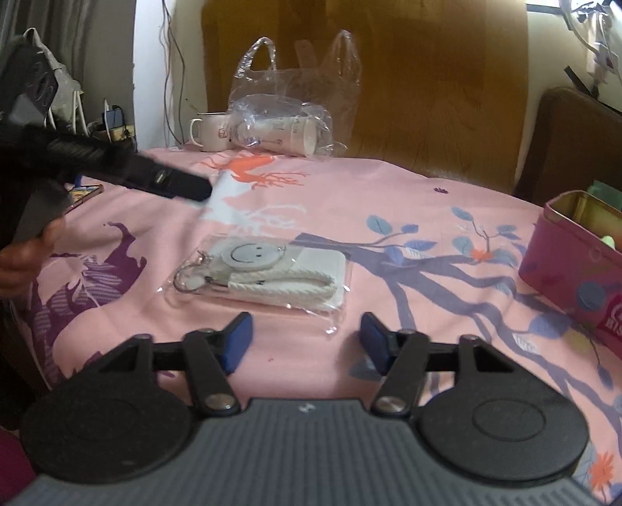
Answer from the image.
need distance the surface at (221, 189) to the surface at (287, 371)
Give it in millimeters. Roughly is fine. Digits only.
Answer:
256
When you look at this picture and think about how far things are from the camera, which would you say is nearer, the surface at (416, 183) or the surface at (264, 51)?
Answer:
surface at (416, 183)
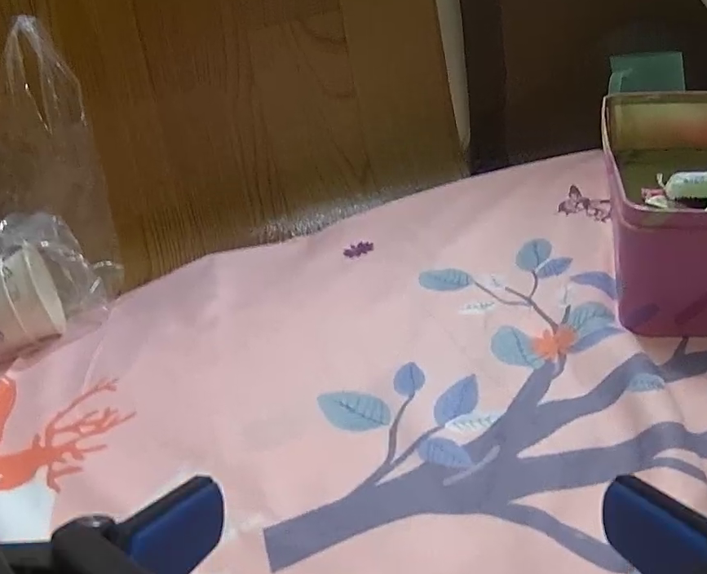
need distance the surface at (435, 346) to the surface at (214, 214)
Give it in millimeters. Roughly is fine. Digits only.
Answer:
316
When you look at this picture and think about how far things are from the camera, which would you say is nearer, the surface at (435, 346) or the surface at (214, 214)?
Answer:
surface at (435, 346)
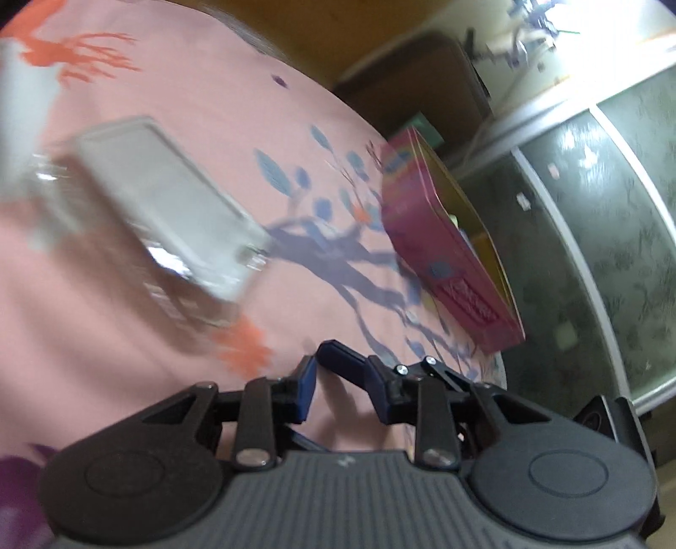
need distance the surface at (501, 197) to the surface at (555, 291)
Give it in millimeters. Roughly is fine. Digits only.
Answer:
263
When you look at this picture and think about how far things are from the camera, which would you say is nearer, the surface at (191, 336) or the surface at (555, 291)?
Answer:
surface at (191, 336)
